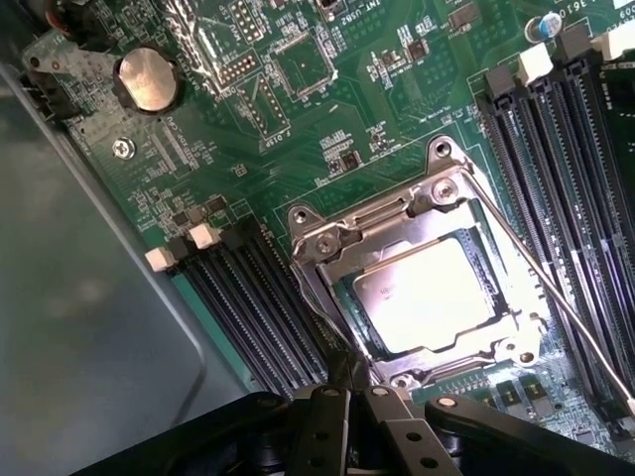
Of the motherboard located at 327,129 and the spot at pixel 533,406, the more distant from the viewpoint is the spot at pixel 533,406.
Measured from the camera, the cpu located at 428,297 is 14.7 centimeters away.
The distance separating the spot at pixel 533,406 and the spot at pixel 445,42 is roughly 15.1 centimeters.
The spot at pixel 445,42 is at a depth of 12.2 centimeters.
The spot at pixel 91,151 lies at a distance from the motherboard located at 327,129 of about 9.0 centimeters.
